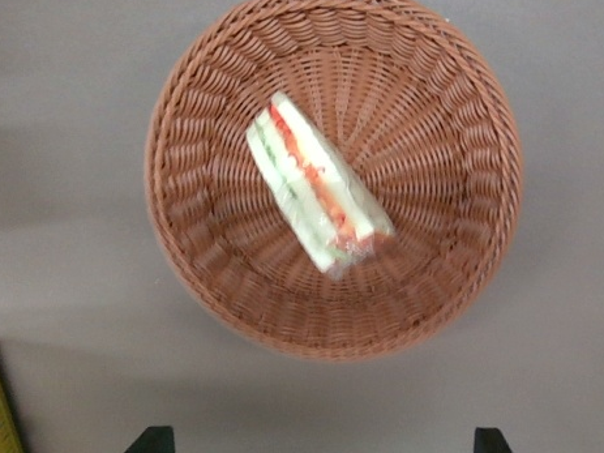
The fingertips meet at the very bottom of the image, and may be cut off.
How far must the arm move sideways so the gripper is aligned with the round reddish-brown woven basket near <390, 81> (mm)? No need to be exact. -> 33 mm right
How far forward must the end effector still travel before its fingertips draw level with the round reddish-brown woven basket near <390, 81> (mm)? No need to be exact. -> 275 mm
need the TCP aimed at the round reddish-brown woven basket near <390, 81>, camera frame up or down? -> up
